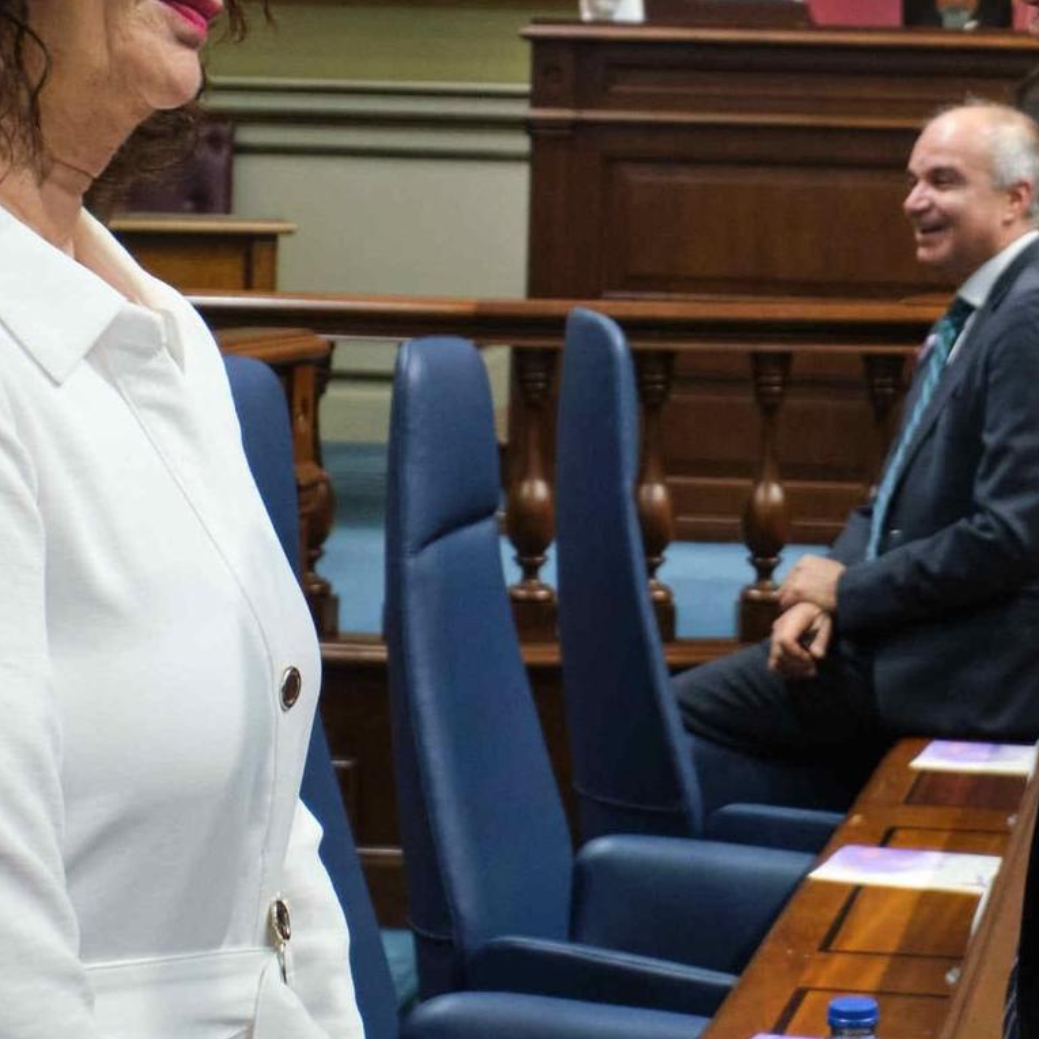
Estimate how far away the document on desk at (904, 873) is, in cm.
255.3
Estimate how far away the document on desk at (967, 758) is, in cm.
334.4
